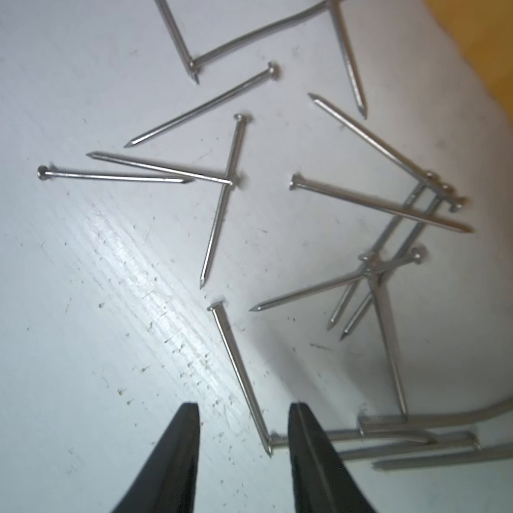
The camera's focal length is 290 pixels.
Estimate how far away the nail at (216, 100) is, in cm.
12.6
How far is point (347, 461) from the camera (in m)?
0.134
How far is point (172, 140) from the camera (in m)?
0.130
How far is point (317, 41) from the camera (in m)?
0.120
